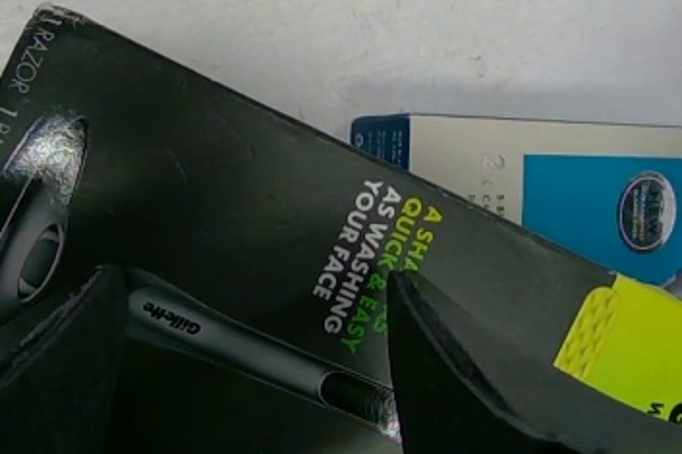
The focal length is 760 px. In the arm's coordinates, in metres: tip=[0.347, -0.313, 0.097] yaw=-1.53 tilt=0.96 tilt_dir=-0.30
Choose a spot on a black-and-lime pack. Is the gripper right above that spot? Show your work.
Black-and-lime pack: pixel (255, 232)
Spot straight below the gripper: (246, 278)
Offset right in the picture ≈ 0.002 m
Offset up in the picture ≈ 0.010 m
Picture right, in the arm's axes = (cos(yaw), sin(yaw)) = (cos(-1.53), sin(-1.53)) = (0.041, -0.999)
Picture up, in the arm's axes = (-sin(yaw), cos(yaw)) = (0.999, 0.041)
Move = offset right · picture right + offset up · picture up = 0.002 · (0.041, -0.999) + 0.010 · (0.999, 0.041) = (0.010, -0.002) m
Target = tip + move = (0.347, -0.313) + (0.010, -0.002) = (0.357, -0.315) m
Distance to move = √(0.010² + (-0.002)²) = 0.010 m
Lined up (within 0.02 m)? 0.010 < 0.02, so yes
